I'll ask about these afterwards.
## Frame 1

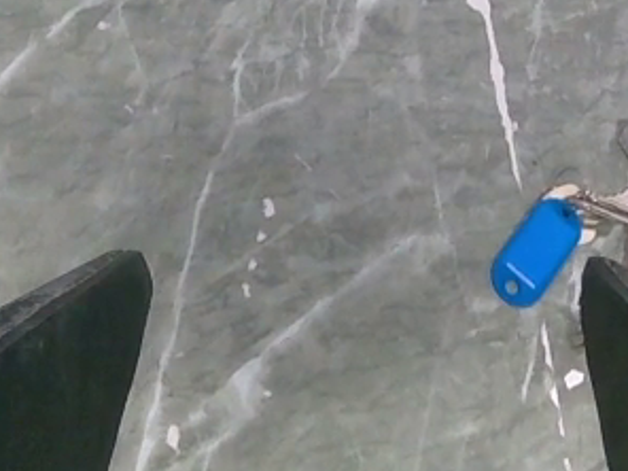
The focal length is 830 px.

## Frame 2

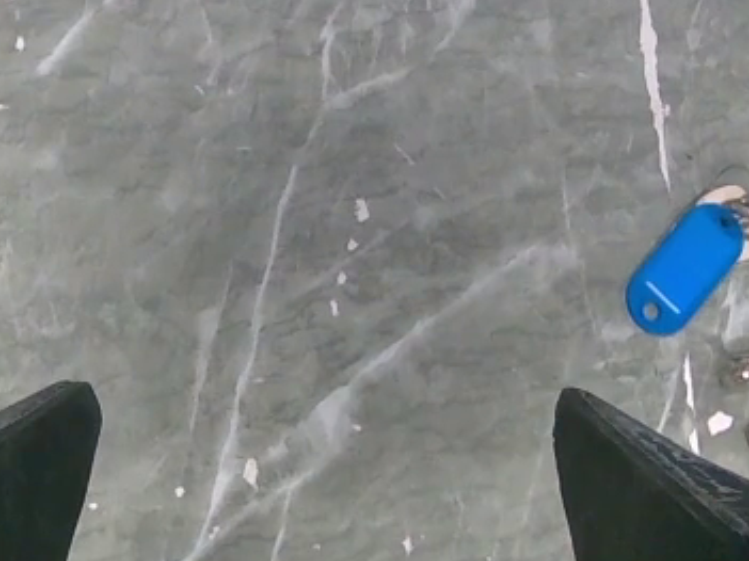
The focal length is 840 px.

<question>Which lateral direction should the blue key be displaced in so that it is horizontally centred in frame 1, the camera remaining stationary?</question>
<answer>left</answer>
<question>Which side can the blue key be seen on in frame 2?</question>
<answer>right</answer>
